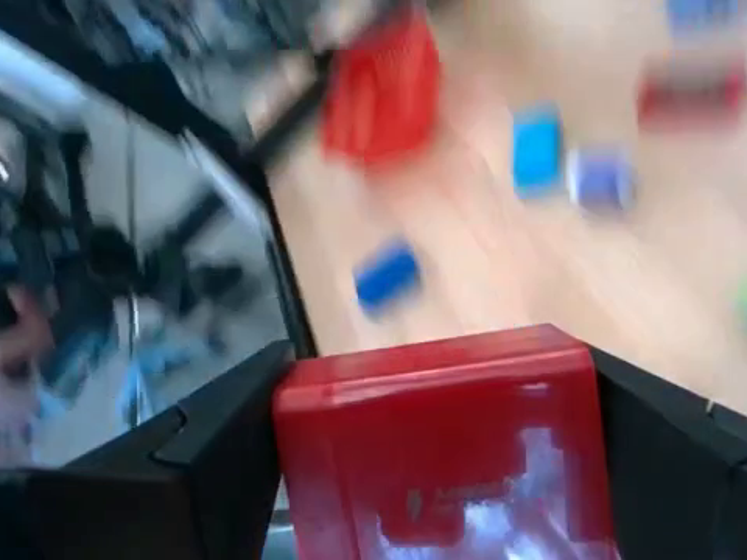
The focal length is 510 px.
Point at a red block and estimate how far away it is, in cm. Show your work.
Pixel: (442, 434)
Edge pixels: (286, 476), (601, 439)
Apparent span = √((601 − 286)² + (476 − 439)²) = 317 px
Real span ≈ 5.2 cm
Distance = focal length × real span ÷ apparent span = 510 × 5.2 ÷ 317 = 8.4 cm
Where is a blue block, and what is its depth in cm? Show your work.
Pixel: (386, 277)
Edge pixels: (357, 293), (415, 257)
Apparent span = √((415 − 357)² + (293 − 257)²) = 68 px
Real span ≈ 6.3 cm
Distance = focal length × real span ÷ apparent span = 510 × 6.3 ÷ 68 = 47.2 cm
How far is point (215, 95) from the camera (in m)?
0.648
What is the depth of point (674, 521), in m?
0.070
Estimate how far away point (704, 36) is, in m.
0.362
